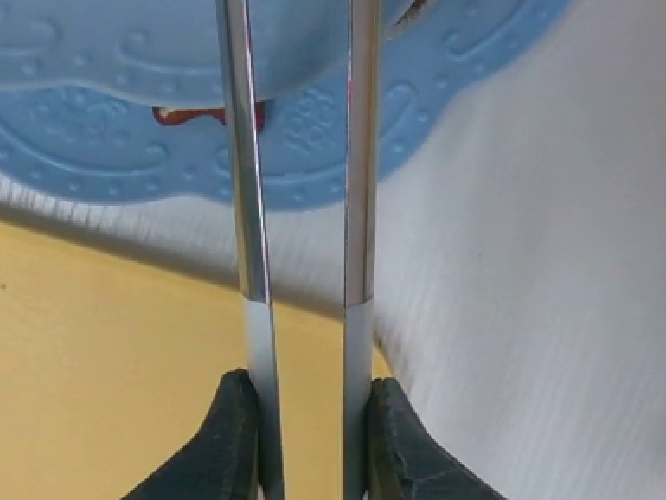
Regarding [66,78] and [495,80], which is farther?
[495,80]

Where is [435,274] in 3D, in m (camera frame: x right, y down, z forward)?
(0.038, 0.009, 0.279)

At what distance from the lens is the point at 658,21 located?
10.50 inches

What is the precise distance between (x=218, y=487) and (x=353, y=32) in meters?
0.09

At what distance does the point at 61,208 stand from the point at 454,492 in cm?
22.0

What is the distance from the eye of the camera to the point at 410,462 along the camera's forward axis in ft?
0.31

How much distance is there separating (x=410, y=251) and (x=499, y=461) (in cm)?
9.3

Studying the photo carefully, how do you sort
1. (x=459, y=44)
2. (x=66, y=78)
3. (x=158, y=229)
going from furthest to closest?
(x=158, y=229)
(x=459, y=44)
(x=66, y=78)

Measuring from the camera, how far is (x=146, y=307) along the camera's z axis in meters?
0.28

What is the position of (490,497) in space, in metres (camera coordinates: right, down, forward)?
(0.018, 0.029, 0.085)

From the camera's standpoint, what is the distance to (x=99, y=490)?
0.29m

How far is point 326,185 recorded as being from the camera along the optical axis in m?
0.26

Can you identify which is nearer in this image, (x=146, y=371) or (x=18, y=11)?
(x=18, y=11)

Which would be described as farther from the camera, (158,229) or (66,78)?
(158,229)

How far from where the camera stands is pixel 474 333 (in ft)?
0.93

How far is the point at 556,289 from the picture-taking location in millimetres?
282

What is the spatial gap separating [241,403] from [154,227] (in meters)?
0.17

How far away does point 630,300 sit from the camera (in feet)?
0.93

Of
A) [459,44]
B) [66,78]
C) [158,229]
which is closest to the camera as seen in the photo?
[66,78]

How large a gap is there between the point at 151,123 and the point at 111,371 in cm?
9.4

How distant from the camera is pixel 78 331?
277 millimetres

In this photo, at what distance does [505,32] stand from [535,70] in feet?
0.08

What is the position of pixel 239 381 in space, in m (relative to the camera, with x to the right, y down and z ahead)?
(-0.017, 0.023, 0.131)
